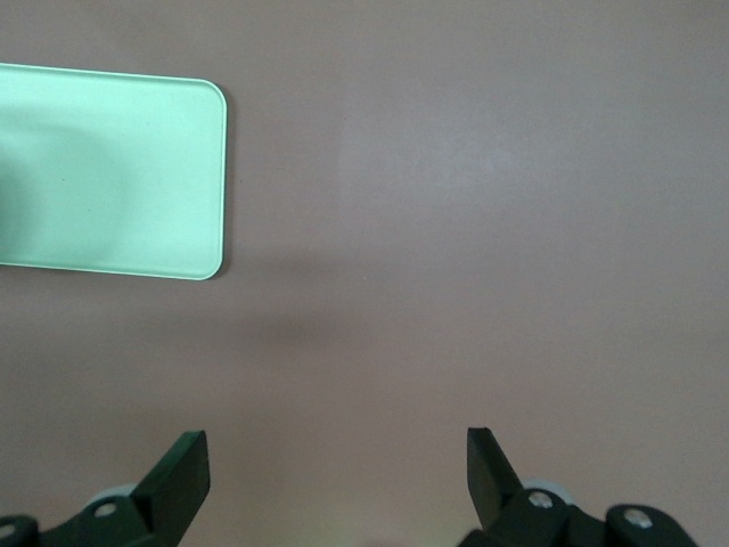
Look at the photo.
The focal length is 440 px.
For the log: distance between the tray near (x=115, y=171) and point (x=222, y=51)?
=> 21.6 cm.
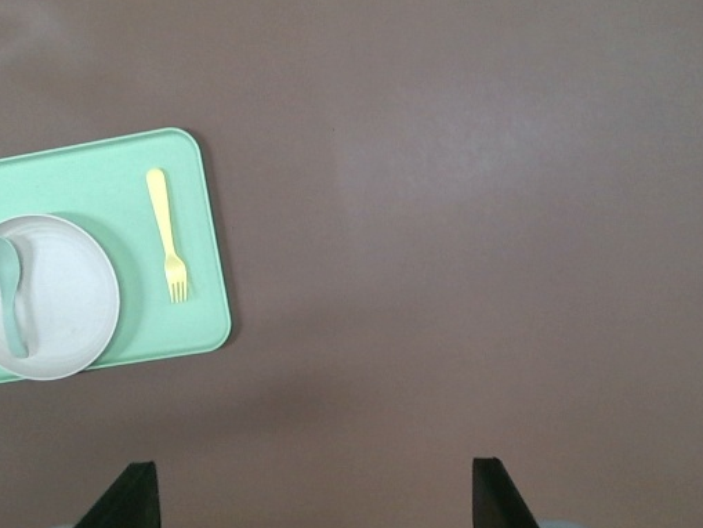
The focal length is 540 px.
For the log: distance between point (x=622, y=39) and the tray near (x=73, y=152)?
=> 63.9 cm.
